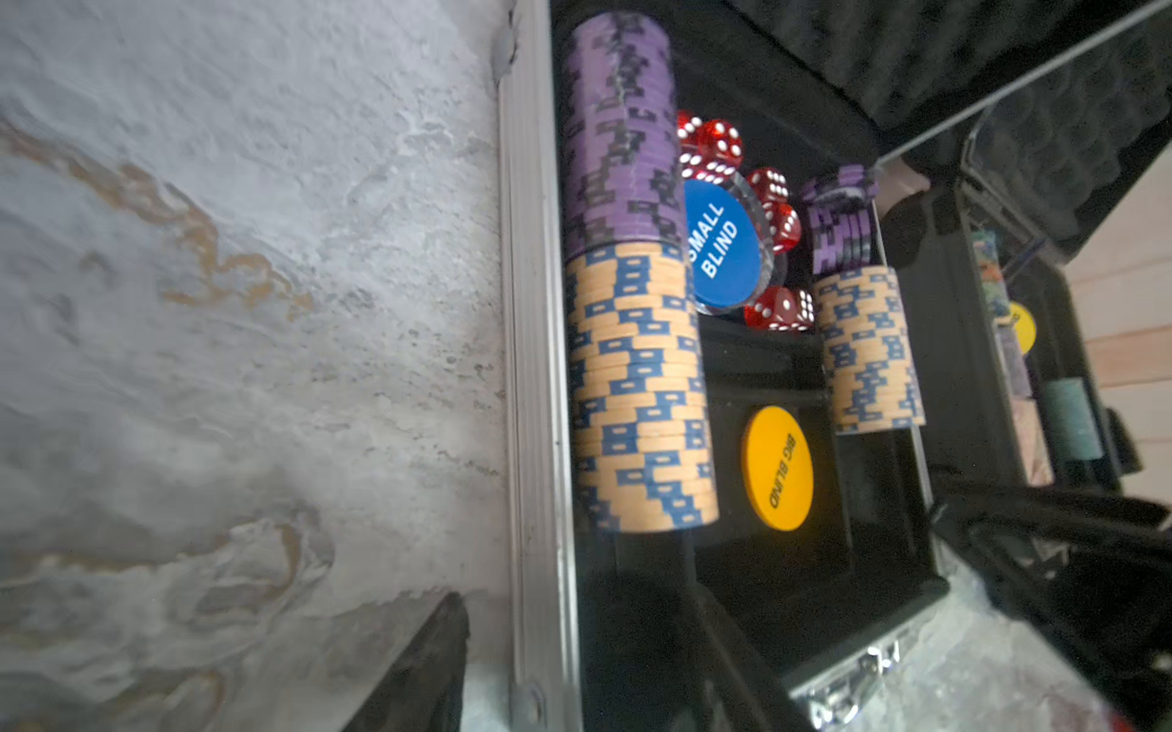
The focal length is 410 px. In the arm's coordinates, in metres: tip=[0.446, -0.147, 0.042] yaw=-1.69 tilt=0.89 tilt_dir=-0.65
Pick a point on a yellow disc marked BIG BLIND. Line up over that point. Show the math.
Yellow disc marked BIG BLIND: pixel (775, 451)
Spot straight below the gripper: (576, 605)
Offset right in the image ≈ 0.102 m
Offset up in the image ≈ 0.039 m
Image right, in the arm's axes = (cos(yaw), sin(yaw)) = (cos(-1.69), sin(-1.69)) = (-0.119, -0.993)
Image up, in the arm's axes = (-sin(yaw), cos(yaw)) = (0.993, -0.119)
Move = offset right × image right + offset up × image up = 0.102 × (-0.119, -0.993) + 0.039 × (0.993, -0.119) = (0.027, -0.106) m
Target = tip + move = (0.446, -0.147) + (0.027, -0.106) = (0.473, -0.253) m
Length of the move = √(0.027² + (-0.106)²) = 0.109 m
Lined up to begin with (within 0.02 m)? 0.109 ≥ 0.02, so no
